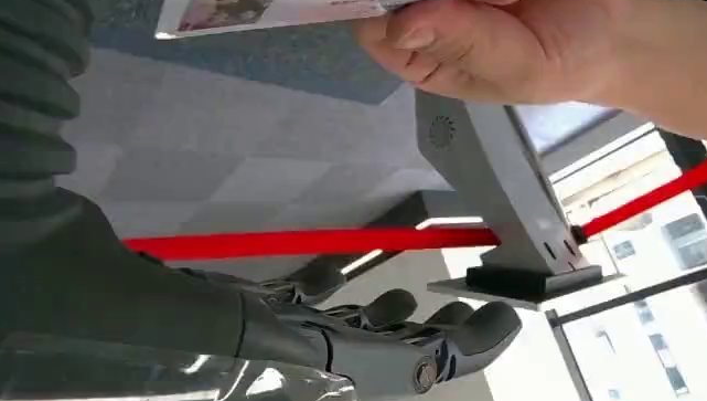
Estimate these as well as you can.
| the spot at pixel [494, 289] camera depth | 3.5 feet |
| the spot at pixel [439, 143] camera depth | 4.3 feet |
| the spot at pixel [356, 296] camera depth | 12.4 feet |
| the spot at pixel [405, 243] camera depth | 3.3 feet |
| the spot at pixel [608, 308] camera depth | 10.4 feet |
